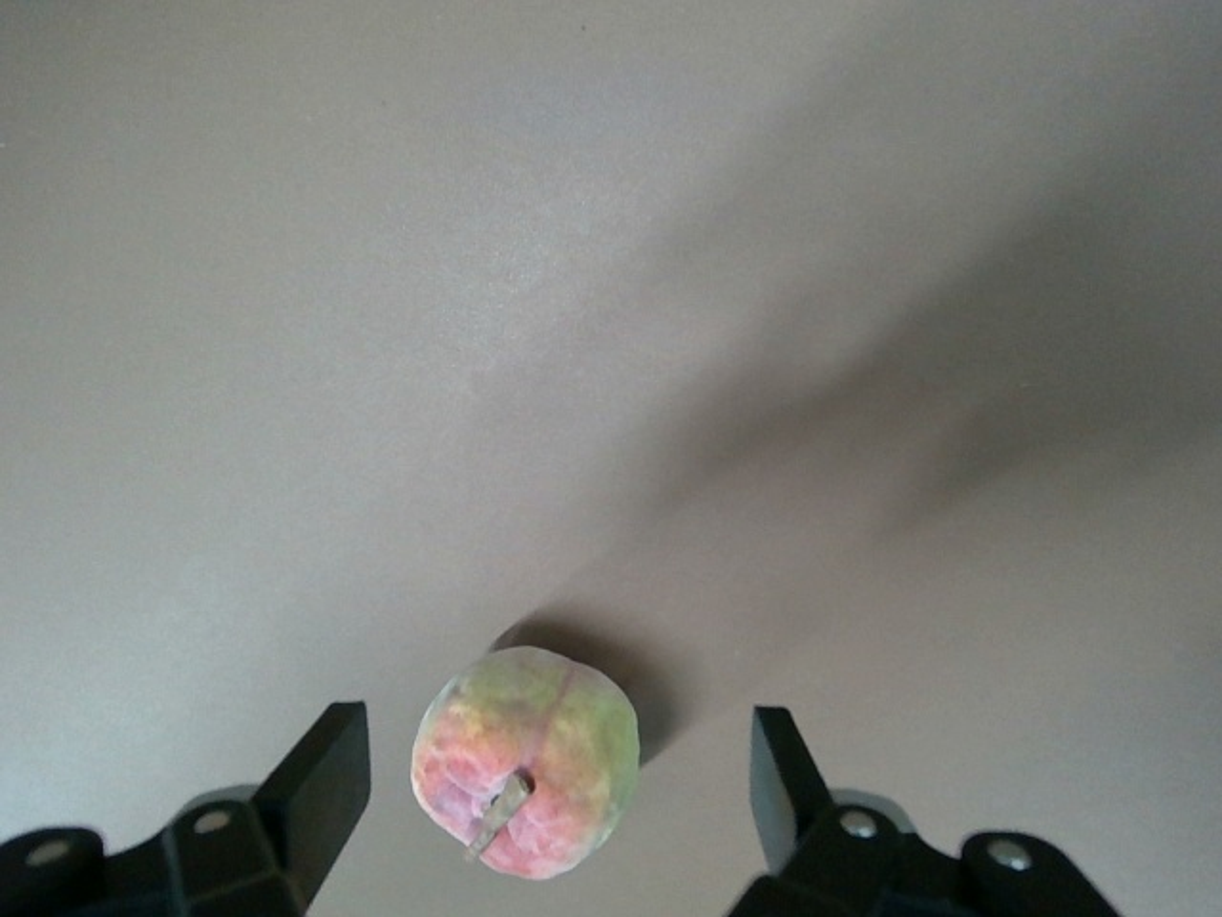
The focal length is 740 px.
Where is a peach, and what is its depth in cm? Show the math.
Position in the image: (526, 763)
Edge pixels: (429, 704), (623, 815)
Size in pixels = √((623 − 429)² + (815 − 704)²) = 224 px
Real size ≈ 7.0 cm
Distance from the camera = focal length × real size / size in pixels = 740 × 7.0 / 224 = 23.1 cm
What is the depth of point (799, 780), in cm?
12.1
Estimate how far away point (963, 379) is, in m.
0.232
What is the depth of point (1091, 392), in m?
0.227
